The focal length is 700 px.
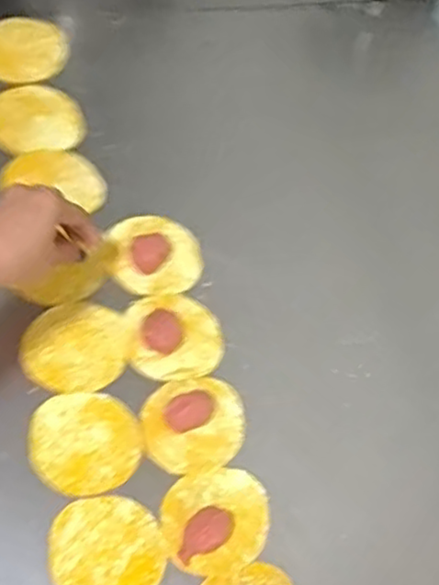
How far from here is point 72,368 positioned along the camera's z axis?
22.63 inches

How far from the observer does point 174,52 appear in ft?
2.764

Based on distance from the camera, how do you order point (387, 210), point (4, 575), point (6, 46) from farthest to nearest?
1. point (387, 210)
2. point (6, 46)
3. point (4, 575)

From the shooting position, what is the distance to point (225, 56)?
2.807ft

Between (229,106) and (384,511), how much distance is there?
52.8 cm

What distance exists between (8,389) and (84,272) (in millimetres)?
124

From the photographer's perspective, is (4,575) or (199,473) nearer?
(4,575)

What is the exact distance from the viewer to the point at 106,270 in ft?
2.044

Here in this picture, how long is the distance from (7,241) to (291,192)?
48.1 centimetres

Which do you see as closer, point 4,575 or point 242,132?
point 4,575

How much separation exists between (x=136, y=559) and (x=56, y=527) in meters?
0.065

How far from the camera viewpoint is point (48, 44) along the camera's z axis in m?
0.735

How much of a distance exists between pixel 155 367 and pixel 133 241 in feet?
0.395

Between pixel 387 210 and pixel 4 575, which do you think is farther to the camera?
pixel 387 210

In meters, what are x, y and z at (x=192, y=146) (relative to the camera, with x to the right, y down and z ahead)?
(-0.033, -0.175, 0.872)

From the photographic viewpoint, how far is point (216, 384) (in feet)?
1.929

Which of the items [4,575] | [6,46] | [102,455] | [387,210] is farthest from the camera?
[387,210]

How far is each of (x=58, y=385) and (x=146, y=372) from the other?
73 millimetres

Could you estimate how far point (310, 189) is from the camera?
87.9cm

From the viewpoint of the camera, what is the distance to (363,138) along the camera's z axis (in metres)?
0.865

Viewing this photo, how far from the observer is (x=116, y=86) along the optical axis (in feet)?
2.760

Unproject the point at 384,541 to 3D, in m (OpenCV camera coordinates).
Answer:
(0.202, 0.306, 0.827)

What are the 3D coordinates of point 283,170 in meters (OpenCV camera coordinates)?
(0.079, -0.148, 0.879)
